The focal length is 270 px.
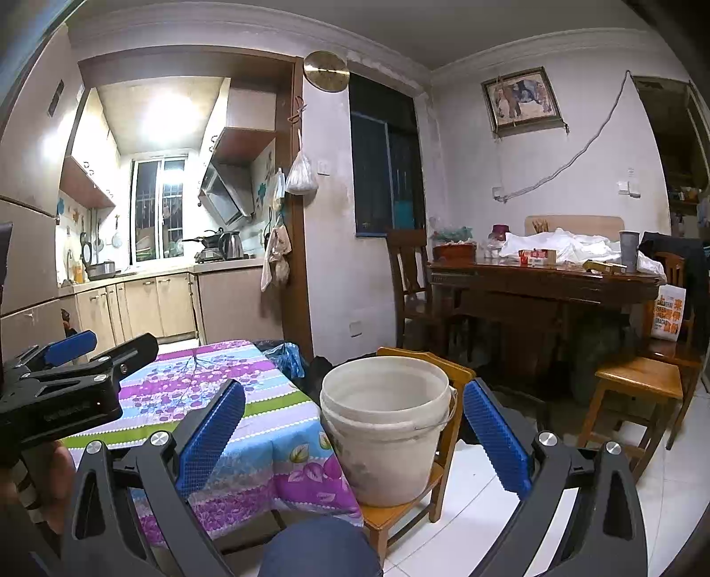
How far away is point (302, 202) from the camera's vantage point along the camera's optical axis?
1.395m

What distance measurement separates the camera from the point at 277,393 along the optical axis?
523 millimetres

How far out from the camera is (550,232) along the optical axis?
1.394 m

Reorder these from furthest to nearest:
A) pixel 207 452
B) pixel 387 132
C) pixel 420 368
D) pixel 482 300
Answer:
pixel 387 132, pixel 482 300, pixel 420 368, pixel 207 452

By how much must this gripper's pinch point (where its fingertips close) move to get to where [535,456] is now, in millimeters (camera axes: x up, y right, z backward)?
(-16, 61, 60)

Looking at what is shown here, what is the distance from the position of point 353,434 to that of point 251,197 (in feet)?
7.058

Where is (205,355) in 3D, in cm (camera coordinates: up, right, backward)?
(-15.2, -44.5, -71.4)

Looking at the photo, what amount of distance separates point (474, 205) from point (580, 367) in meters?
1.462

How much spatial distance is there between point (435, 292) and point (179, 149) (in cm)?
337.5

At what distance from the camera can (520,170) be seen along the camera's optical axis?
1.522 meters

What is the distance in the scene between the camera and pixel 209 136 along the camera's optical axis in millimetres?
1882

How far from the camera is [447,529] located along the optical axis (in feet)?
1.921

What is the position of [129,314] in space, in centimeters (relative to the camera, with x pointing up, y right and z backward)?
(-10.9, -239.6, -216.5)

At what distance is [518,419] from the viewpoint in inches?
3.45

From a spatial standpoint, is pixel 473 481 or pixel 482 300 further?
pixel 482 300

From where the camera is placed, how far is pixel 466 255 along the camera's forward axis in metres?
1.898

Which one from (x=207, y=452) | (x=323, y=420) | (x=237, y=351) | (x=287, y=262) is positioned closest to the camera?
(x=207, y=452)

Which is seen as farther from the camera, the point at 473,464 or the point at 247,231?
the point at 247,231

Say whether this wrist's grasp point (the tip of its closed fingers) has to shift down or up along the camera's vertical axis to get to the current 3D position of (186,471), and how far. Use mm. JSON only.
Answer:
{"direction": "down", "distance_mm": 21}

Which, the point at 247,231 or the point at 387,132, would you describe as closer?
the point at 387,132

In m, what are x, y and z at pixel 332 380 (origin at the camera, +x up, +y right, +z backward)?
(-0.158, -0.048, -0.557)

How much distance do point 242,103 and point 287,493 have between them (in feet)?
6.509

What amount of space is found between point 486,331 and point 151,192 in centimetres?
383.6

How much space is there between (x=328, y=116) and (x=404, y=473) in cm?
178.7

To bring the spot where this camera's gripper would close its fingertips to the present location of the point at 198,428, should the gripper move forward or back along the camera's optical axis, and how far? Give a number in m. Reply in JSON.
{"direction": "back", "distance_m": 0.045}

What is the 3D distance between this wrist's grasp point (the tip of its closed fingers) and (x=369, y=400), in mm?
541

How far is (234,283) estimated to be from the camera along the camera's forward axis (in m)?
1.495
